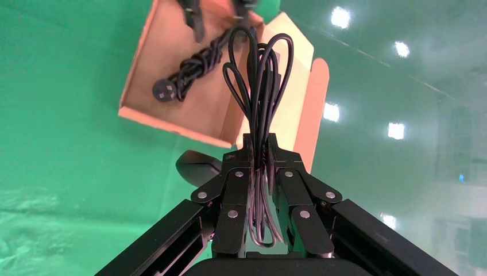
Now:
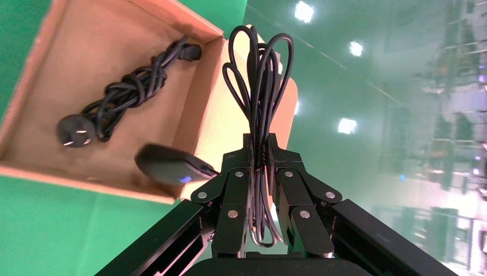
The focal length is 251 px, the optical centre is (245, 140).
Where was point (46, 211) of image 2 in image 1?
[142, 148]
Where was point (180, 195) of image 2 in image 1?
[234, 143]
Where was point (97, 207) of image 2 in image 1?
[175, 151]
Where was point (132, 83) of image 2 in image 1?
[199, 59]
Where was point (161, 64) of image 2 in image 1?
[218, 45]
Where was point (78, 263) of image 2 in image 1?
[161, 190]
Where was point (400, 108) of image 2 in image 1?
[456, 106]
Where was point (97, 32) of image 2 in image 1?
[177, 25]
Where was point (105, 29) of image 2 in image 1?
[182, 22]
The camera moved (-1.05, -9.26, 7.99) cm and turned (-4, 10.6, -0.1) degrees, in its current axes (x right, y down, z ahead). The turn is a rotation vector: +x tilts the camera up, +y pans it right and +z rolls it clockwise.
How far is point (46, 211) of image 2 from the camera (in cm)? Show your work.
In image 1: (142, 148)
Lens distortion: small
With the camera's turn undone = (142, 148) rotated by (4, -10.6, 0.1) degrees = (83, 130)
Parallax in y = 130 − 211 = -81 px
Pixels from centre = 130 − 140 = -10 px
Depth = (focal length × move down − pixels from centre × move ahead) ÷ parallax = (251 × (-9.26) − (-10) × 7.99) ÷ (-81) = (-2324.26 − (-79.9)) ÷ (-81) = -2244.36 ÷ (-81) = 27.7 cm
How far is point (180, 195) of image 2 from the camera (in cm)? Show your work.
In image 1: (234, 143)
Lens distortion: small
With the camera's turn undone = (234, 143) rotated by (4, -10.6, 0.1) degrees = (186, 125)
Parallax in y = 125 − 195 = -70 px
Pixels from centre = 125 − 140 = -15 px
Depth = (focal length × move down − pixels from centre × move ahead) ÷ parallax = (251 × (-9.26) − (-15) × 7.99) ÷ (-70) = (-2324.26 − (-119.85)) ÷ (-70) = -2204.41 ÷ (-70) = 31.5 cm
